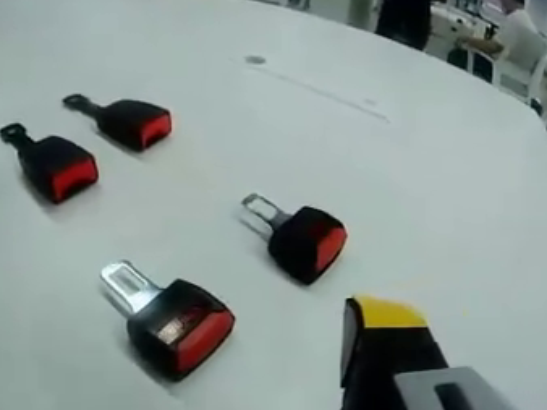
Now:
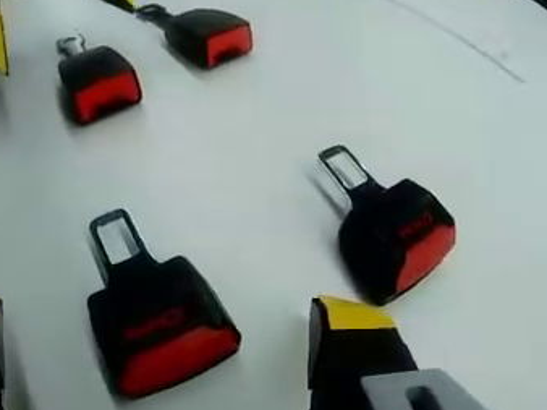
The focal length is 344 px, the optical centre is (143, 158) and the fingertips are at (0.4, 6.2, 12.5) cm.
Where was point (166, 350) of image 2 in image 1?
[195, 334]
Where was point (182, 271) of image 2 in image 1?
[184, 285]
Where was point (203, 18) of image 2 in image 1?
[132, 109]
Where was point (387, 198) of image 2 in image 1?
[295, 219]
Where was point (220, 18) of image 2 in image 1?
[146, 109]
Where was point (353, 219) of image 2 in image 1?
[276, 236]
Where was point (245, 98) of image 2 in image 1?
[176, 169]
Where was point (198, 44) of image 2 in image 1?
[131, 131]
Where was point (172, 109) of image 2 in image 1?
[123, 184]
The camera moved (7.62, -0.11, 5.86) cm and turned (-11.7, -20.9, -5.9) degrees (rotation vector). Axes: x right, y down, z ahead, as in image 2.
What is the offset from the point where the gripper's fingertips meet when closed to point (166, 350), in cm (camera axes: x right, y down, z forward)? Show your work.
In image 1: (195, 334)
Lens distortion: large, but it has little effect on this depth
With the camera's turn undone = (195, 334) rotated by (11.7, 20.9, 5.9) degrees = (310, 278)
Parallax in x = 310 - 166 = 144 px
Pixels from centre = 310 - 143 = 167 px
Depth = (focal length * move right - pixels from centre * move ahead) / parallax = (344 * 7.62 - 167 * 5.86) / 144 = (2621.28 - 978.62) / 144 = 1642.66 / 144 = 11.4 cm
Right of the camera ~ 0.9 cm
Down from the camera ~ 7.2 cm
From the fingertips = (right, down, depth) - fingertips = (0.9, 7.2, 11.4) - (0.4, 6.2, 12.5) = (0.5, 1.0, -1.1) cm
If I closed now, would that point be between the fingertips? maybe
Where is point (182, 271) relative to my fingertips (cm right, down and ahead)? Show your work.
In image 1: (184, 285)
Lens distortion: small
With the camera's turn undone = (184, 285) rotated by (11.7, 20.9, 5.9) degrees = (306, 229)
Parallax in x = 306 - 182 = 124 px
Pixels from centre = 306 - 143 = 163 px
Depth = (focal length * move right - pixels from centre * move ahead) / parallax = (344 * 7.62 - 163 * 5.86) / 124 = (2621.28 - 955.18) / 124 = 1666.1 / 124 = 13.4 cm
Right of the camera ~ 1.6 cm
Down from the camera ~ 4.6 cm
From the fingertips = (right, down, depth) - fingertips = (1.6, 4.6, 13.4) - (0.4, 6.2, 12.5) = (1.2, -1.6, 0.9) cm
If I closed now, would that point be between the fingertips? maybe
